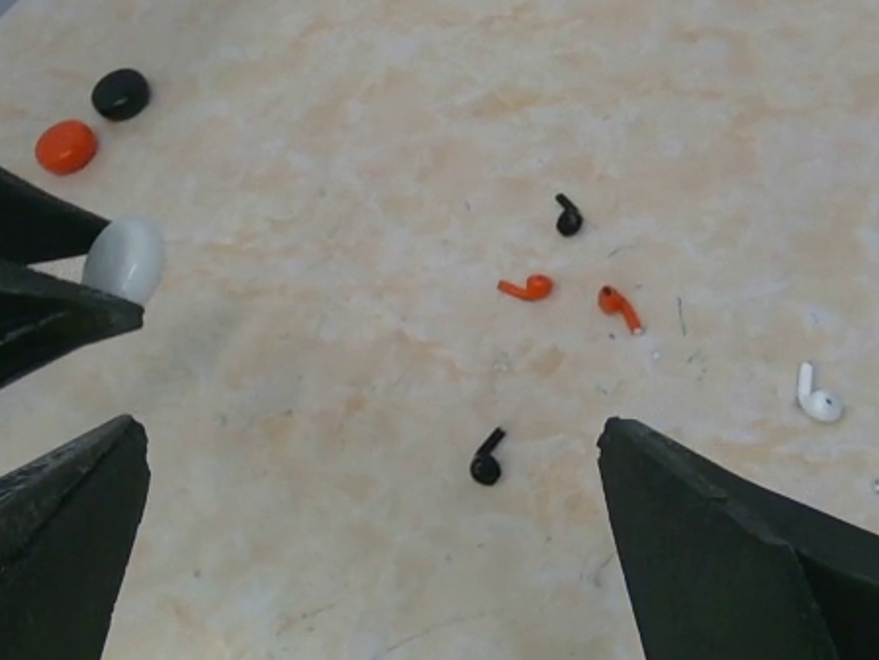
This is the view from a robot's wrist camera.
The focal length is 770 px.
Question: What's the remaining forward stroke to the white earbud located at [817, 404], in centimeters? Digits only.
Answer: 12.8

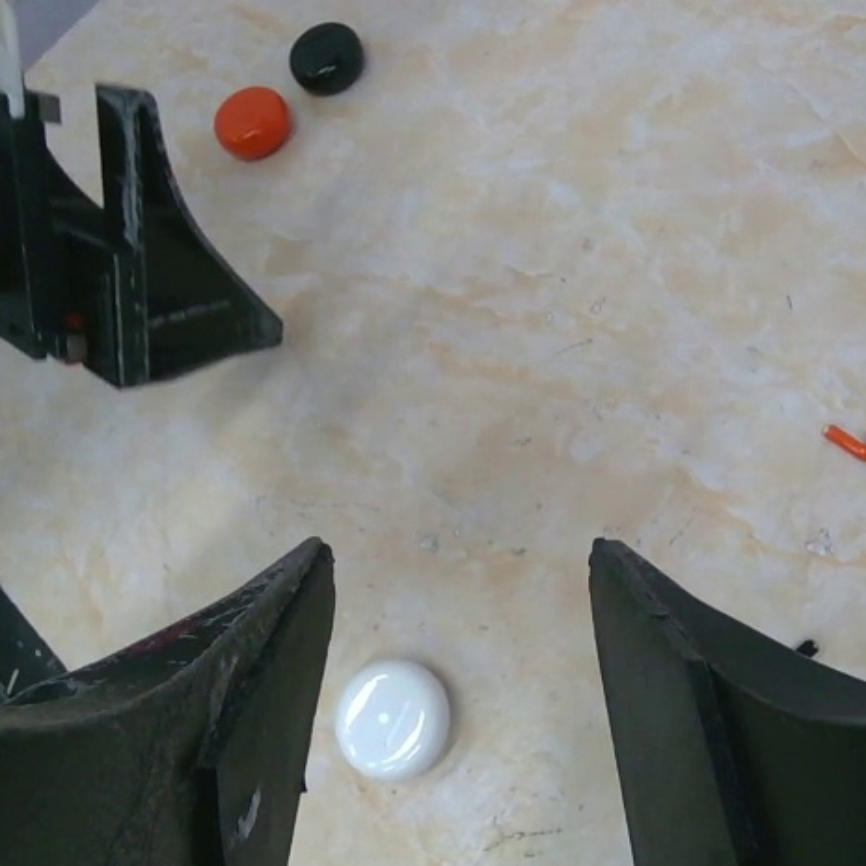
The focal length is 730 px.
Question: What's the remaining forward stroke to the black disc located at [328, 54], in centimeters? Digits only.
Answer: 40.7

